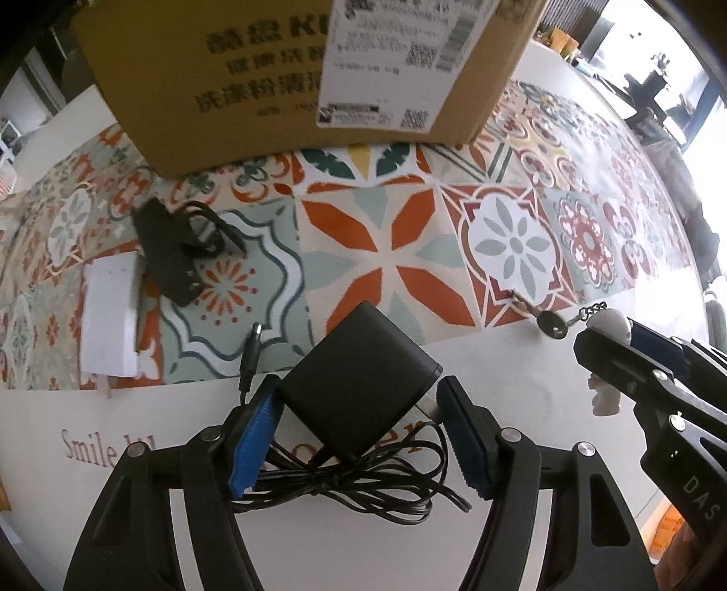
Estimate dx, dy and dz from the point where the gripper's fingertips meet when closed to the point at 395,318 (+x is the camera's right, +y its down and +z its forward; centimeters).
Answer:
(1.9, -3.0, 1.6)

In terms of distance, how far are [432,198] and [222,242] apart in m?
0.131

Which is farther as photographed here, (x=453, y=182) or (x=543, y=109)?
(x=543, y=109)

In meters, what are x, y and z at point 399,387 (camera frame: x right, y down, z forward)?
(0.014, 0.028, 0.096)

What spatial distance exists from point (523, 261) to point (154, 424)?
25.5 centimetres

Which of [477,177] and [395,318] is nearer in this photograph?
[395,318]

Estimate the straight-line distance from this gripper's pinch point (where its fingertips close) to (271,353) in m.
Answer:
0.047

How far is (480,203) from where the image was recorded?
169 millimetres

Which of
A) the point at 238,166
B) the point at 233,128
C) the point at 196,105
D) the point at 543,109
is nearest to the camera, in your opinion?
the point at 196,105

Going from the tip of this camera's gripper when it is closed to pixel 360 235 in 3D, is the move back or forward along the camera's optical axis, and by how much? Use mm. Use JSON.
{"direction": "forward", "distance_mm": 25}

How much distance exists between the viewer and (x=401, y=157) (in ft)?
0.564

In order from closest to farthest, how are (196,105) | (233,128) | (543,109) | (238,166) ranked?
(196,105), (233,128), (238,166), (543,109)

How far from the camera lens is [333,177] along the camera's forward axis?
16.4cm

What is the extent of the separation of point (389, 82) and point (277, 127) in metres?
0.070

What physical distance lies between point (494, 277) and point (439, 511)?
14.4cm

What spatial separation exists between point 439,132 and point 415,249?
9.0 centimetres

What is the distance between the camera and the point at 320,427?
9.5cm

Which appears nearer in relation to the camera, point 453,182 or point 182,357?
point 182,357

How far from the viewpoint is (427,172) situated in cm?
17.0

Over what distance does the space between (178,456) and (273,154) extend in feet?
0.596

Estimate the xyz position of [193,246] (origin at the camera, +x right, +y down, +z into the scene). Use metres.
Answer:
(-0.089, -0.033, 0.127)

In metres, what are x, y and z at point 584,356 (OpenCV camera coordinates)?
(0.102, 0.022, 0.096)

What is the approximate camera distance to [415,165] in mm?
171

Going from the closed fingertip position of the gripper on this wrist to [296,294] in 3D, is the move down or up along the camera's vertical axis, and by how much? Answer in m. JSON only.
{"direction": "up", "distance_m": 0.043}

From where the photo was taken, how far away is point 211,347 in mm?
135

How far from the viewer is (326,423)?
0.095 m

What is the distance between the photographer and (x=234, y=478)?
0.060 metres
